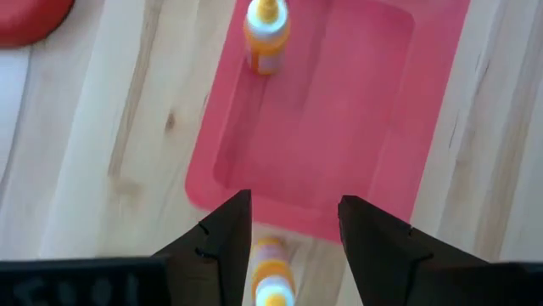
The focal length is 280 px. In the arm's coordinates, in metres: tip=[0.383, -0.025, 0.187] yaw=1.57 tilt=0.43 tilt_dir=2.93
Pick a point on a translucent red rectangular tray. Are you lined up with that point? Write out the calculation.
Translucent red rectangular tray: at (317, 131)
Spot straight below the gripper: (268, 186)
Error right in the picture ≈ 0.051 m
Error up in the picture ≈ 0.057 m
Picture right, in the arm's axes = (cos(yaw), sin(yaw)) = (cos(1.57), sin(1.57)) = (0.001, 1.000)
Picture up, in the arm's axes = (-sin(yaw), cos(yaw)) = (-1.000, 0.001)
Move = error right × picture right + error up × picture up = 0.051 × (0.001, 1.000) + 0.057 × (-1.000, 0.001) = (-0.057, 0.051) m
Target = tip + move = (0.383, -0.025) + (-0.057, 0.051) = (0.326, 0.026) m
Distance to move = √((-0.057)² + 0.051²) = 0.076 m
Lined up (within 0.02 m)? 0.076 ≥ 0.02, so no
